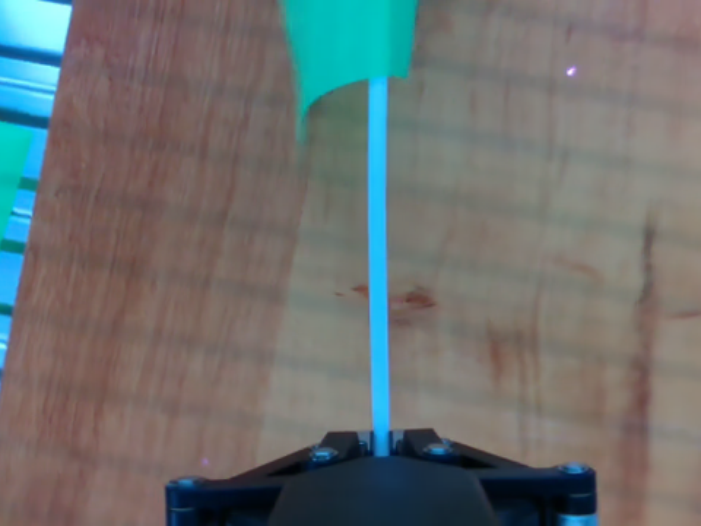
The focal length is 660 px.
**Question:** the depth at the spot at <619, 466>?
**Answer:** Approximately 40.2 centimeters

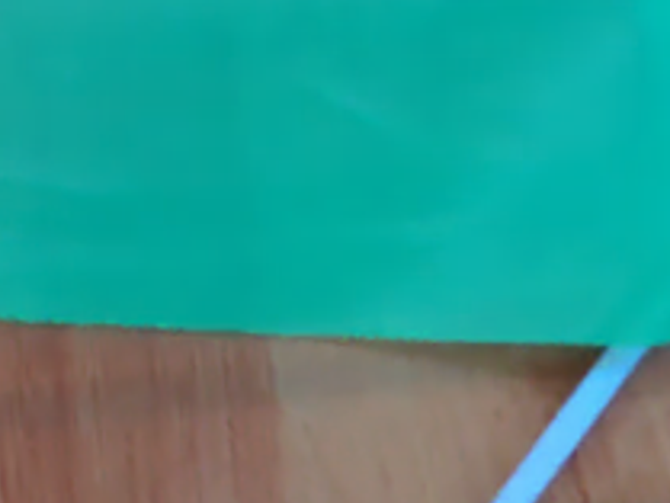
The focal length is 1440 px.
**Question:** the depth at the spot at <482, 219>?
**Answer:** Approximately 33.0 centimeters

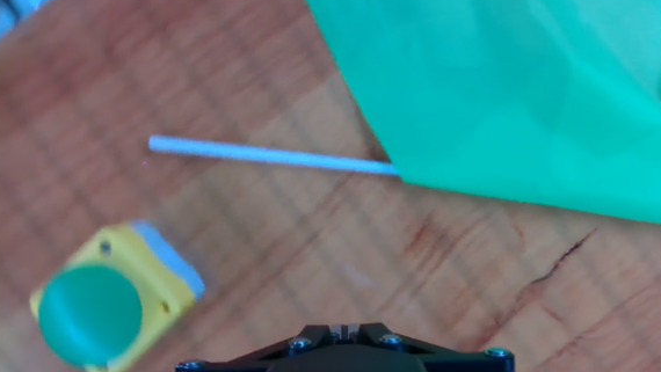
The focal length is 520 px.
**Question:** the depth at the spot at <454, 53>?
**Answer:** Approximately 39.2 centimeters

